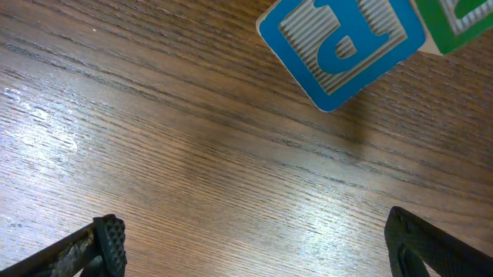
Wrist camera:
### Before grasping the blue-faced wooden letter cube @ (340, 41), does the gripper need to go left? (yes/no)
No.

